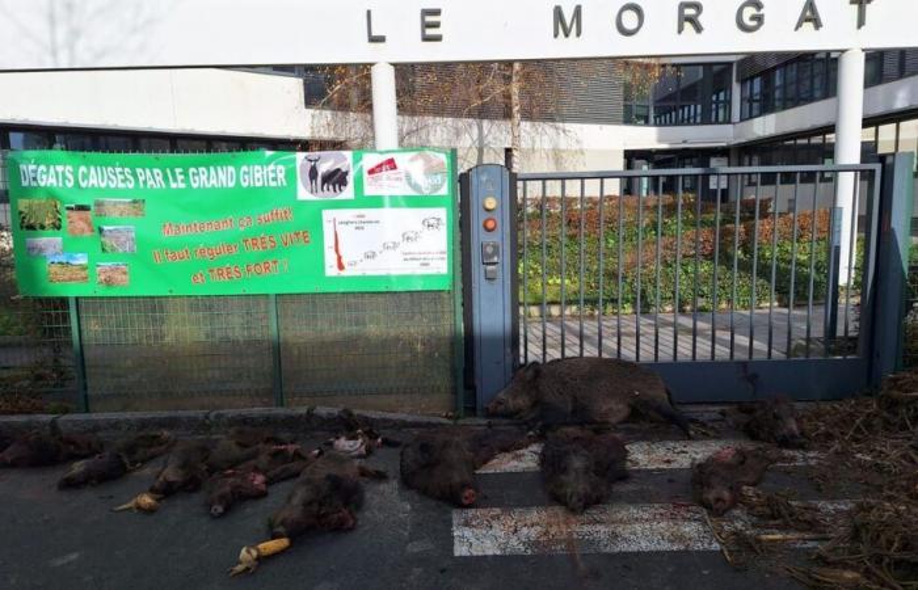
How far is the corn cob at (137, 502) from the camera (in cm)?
416.0
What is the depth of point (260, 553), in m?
3.492
